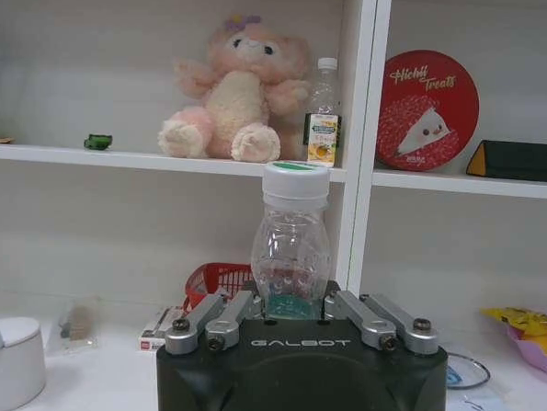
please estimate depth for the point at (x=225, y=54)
~25 inches.
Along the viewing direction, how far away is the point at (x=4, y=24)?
~29 inches.
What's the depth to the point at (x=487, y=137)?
~29 inches.
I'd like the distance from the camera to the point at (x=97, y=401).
~20 inches.
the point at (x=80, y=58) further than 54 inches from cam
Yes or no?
No.
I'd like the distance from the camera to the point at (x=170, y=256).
~32 inches.
